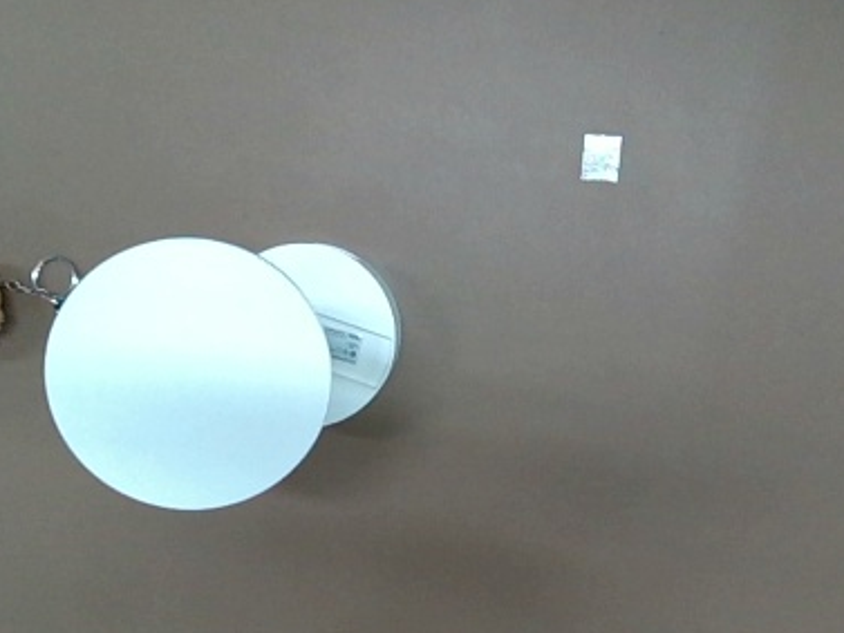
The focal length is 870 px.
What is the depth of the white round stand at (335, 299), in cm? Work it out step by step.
Physical span ≈ 10.4 cm
Edge pixels: (315, 244), (373, 399)
Apparent span = √((373 - 315)² + (399 - 244)²) = 165 px
Depth = focal length × physical span / apparent span = 870 × 10.4 / 165 = 54.8 cm
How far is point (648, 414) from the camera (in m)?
0.58
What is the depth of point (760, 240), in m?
0.56
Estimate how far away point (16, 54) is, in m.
0.56
